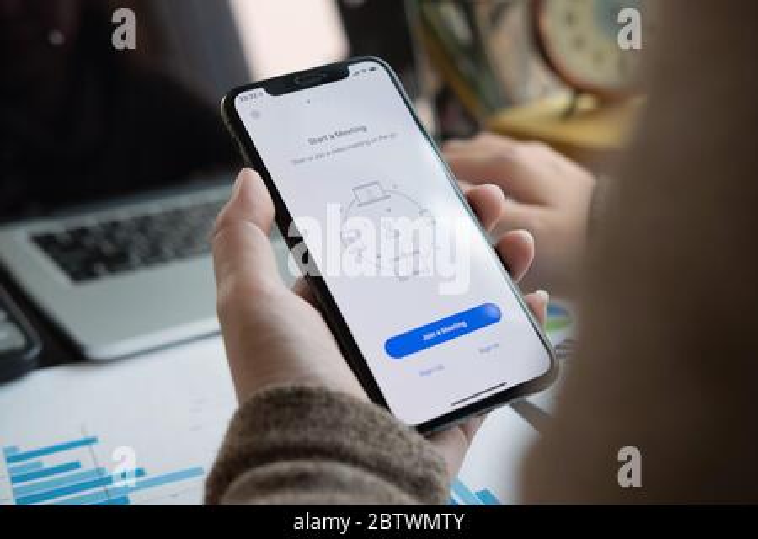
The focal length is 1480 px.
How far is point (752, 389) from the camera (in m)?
0.345
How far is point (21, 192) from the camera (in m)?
0.701
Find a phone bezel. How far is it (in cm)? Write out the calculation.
Location: (319, 282)
Opposite edges: (265, 80), (484, 410)
Span in the image = sqrt((484 - 265)**2 + (410 - 80)**2) = 396 px
Physical span ~ 13.5 cm
Depth = focal length * physical span / span in the image = 1480 * 13.5 / 396 = 50.5 cm
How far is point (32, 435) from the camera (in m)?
0.530
